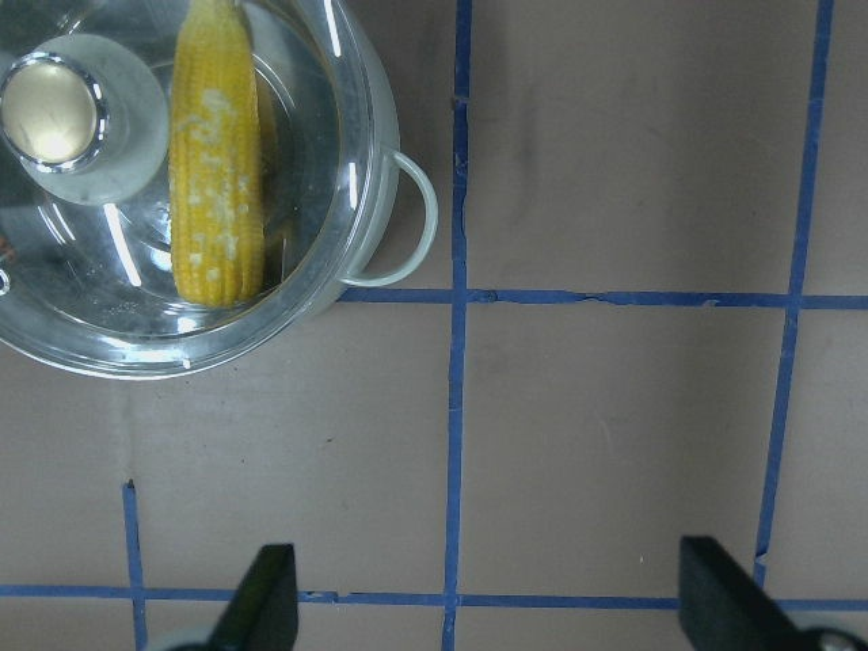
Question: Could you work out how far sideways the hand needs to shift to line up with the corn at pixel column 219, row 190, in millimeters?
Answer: 131 mm to the left

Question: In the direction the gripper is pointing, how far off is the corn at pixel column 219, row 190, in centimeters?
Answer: 19.7 cm

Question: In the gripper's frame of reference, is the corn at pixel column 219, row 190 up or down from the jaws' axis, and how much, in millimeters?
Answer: 110 mm up

